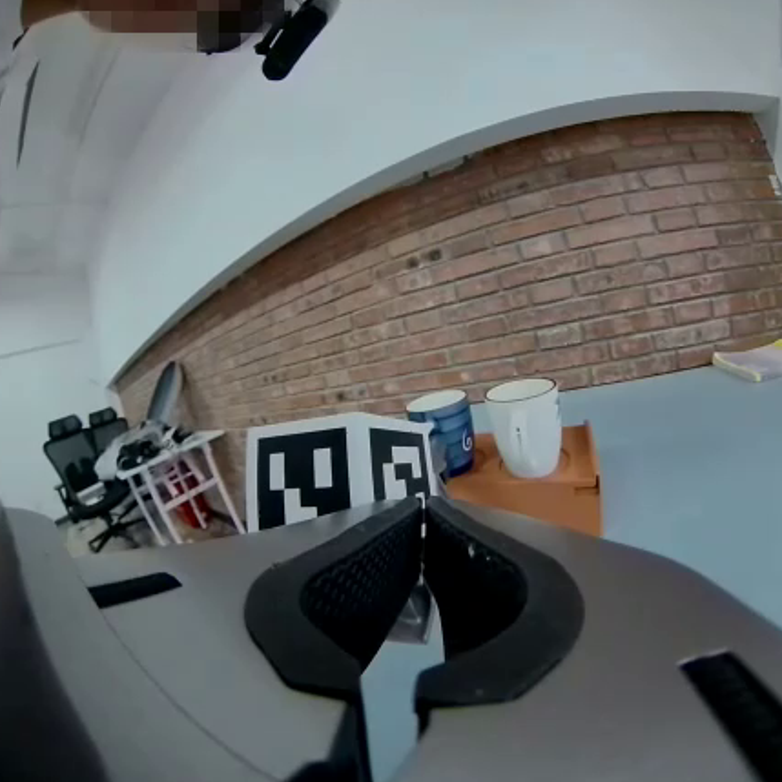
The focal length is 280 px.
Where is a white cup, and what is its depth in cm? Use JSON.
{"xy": [522, 409], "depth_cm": 25.1}
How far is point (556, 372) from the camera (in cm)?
67.9
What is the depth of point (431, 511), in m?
0.095
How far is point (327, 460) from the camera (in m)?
0.112
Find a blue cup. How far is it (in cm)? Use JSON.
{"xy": [443, 409], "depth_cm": 30.3}
